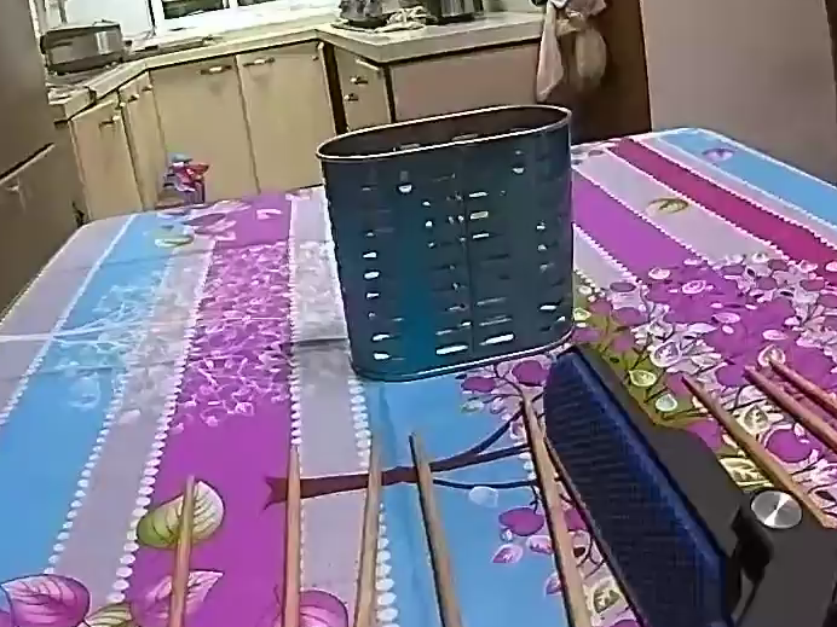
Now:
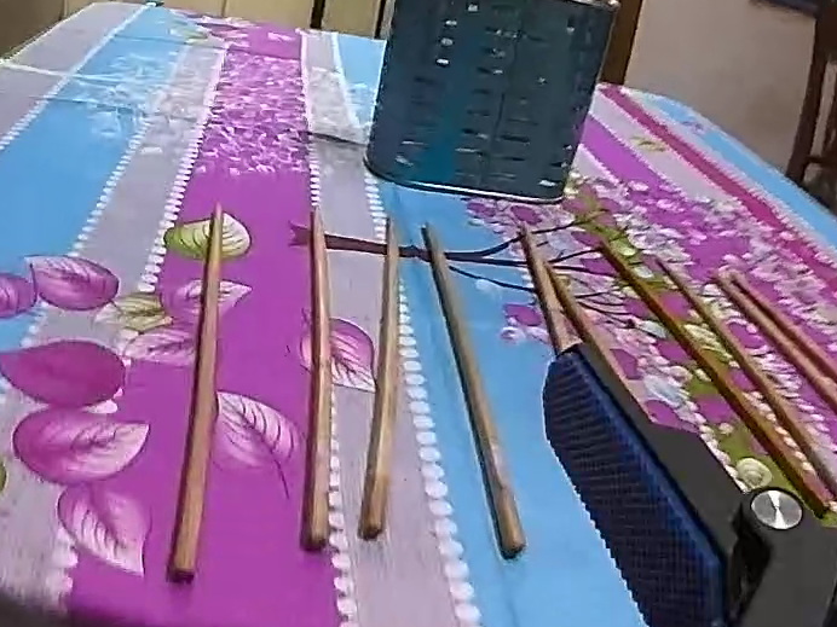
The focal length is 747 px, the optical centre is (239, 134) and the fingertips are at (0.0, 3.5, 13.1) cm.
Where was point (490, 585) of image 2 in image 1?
out of view
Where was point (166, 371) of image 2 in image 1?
out of view
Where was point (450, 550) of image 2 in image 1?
out of view
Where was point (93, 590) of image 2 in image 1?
out of view
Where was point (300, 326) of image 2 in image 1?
[271, 608]
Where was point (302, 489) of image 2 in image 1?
out of view
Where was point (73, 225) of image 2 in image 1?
[49, 534]
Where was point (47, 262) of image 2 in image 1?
[24, 586]
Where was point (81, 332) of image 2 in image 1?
out of view
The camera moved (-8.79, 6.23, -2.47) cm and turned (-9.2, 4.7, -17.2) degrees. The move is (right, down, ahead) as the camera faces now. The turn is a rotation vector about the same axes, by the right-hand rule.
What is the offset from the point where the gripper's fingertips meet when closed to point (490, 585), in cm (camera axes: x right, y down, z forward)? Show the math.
Match in image 1: out of view, so can't triangulate
Depth by eye ≈ 18.7 cm
Right of the camera ≈ 7.6 cm
Down from the camera ≈ 13.7 cm
From the fingertips = (right, down, depth) - fingertips = (7.6, 13.7, 18.7) - (0.0, 3.5, 13.1) = (7.6, 10.2, 5.6) cm
Between the fingers? no
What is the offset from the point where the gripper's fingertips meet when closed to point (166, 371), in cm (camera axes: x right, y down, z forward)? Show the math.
Match in image 1: out of view, so can't triangulate
Depth by eye ≈ 27.4 cm
Right of the camera ≈ -2.8 cm
Down from the camera ≈ 9.1 cm
From the fingertips = (right, down, depth) - fingertips = (-2.8, 9.1, 27.4) - (0.0, 3.5, 13.1) = (-2.8, 5.6, 14.3) cm
Between the fingers? no
